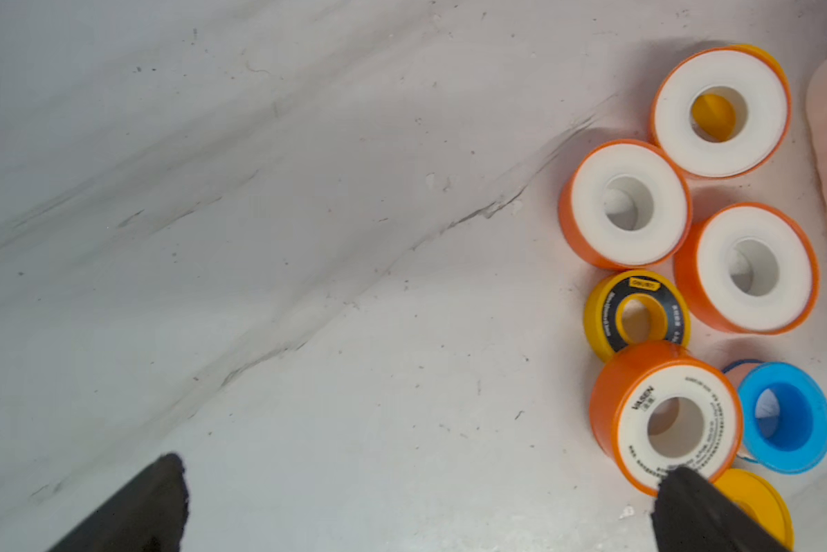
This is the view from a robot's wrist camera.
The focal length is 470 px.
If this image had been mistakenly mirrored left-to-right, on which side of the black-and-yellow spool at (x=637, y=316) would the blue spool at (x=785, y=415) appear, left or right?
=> left
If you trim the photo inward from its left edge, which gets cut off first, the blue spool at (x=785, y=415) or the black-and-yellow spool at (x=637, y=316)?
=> the black-and-yellow spool
